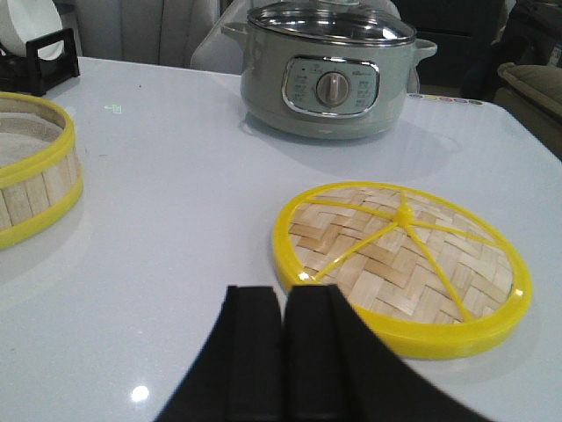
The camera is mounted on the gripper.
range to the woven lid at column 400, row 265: 33.9 centimetres.
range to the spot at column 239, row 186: 48.6 centimetres.
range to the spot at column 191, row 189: 47.1 centimetres.
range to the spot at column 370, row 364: 8.0 centimetres.
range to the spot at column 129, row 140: 56.1 centimetres.
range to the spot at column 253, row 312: 10.1 centimetres.
